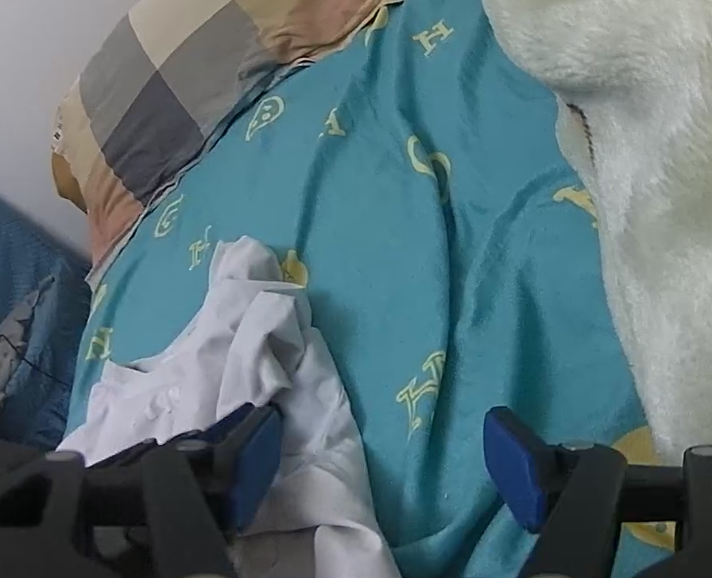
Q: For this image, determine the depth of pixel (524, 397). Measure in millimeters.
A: 286
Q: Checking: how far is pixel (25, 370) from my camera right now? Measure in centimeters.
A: 99.7
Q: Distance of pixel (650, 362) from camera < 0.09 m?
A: No.
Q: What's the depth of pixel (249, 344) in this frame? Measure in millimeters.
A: 400
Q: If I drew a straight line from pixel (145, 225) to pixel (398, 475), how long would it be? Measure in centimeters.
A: 71.2
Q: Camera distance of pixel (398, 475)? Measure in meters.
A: 0.303
